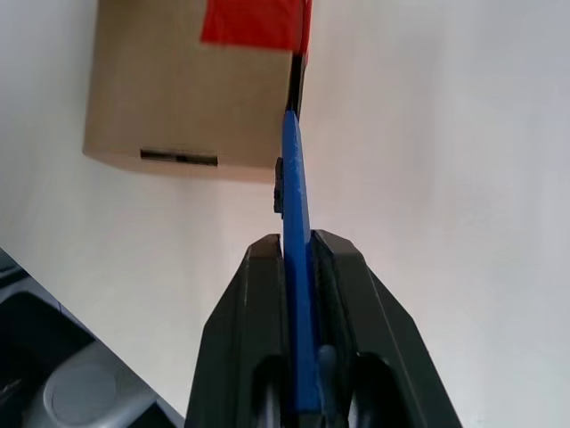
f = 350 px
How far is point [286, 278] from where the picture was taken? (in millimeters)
Approx. 75 mm.
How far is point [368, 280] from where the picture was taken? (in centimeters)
Approx. 6.9 cm.
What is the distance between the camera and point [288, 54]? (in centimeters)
Approx. 13.3 cm.
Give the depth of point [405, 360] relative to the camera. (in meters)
Approx. 0.057 m.
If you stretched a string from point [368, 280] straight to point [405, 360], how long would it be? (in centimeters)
Approx. 1.6 cm.
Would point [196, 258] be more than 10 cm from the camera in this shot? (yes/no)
Yes.
